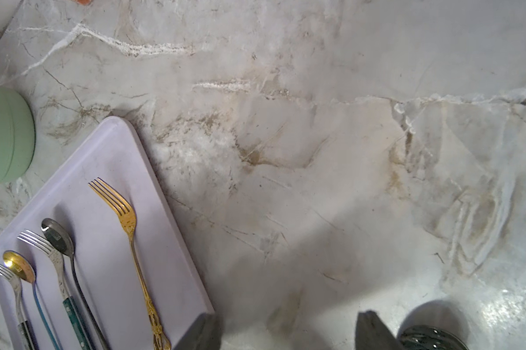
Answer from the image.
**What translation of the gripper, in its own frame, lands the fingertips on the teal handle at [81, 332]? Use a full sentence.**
Move the gripper 26.5 cm left, 26.4 cm down and 18.0 cm forward.

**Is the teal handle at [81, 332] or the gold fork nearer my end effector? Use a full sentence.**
Considering the teal handle at [81, 332] and the gold fork, the one nearest the gripper tips turns out to be the gold fork.

